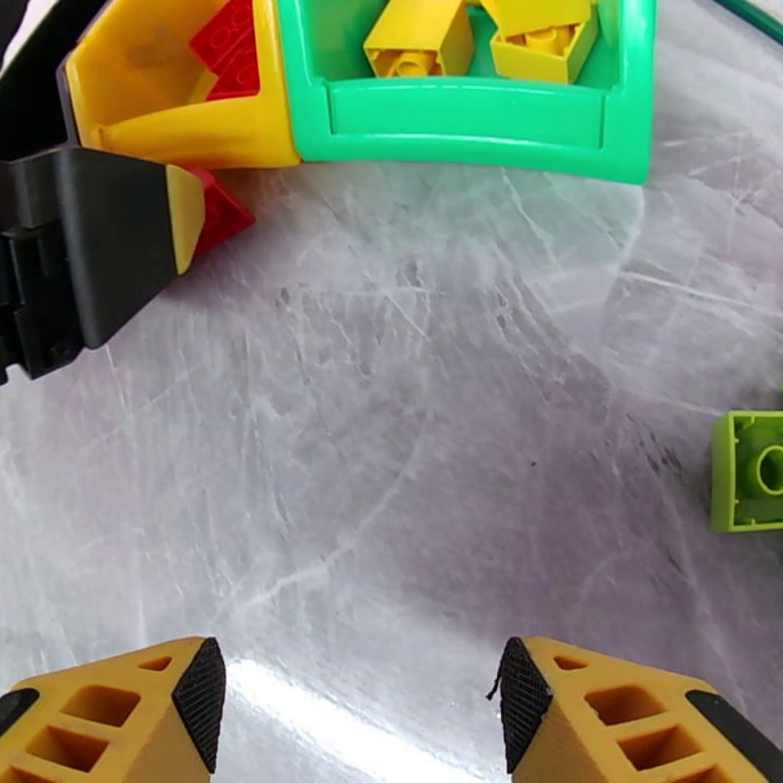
The end effector points straight at the green bin located at column 591, row 126 after shifting 2.7 in to the right and 3.7 in up.
The end effector reaches the yellow bin located at column 137, row 80 with its fingertips after moving 4.4 in to the left, 4.9 in up and 8.4 in forward.
Depth-wise, along the approach, the red lego brick located at column 229, row 28 lies in front of the fingers by 9.1 in.
The forward offset of the green bin located at column 591, row 126 from the gripper's fingertips along the gripper's pointing direction is 3.9 in.
The lateral offset of the red lego brick located at column 229, row 28 from the gripper fingertips is 2.7 in to the left.
In the end effector frame, the vertical misalignment between the approach axis and the red lego brick located at column 229, row 28 is 5.9 in up.
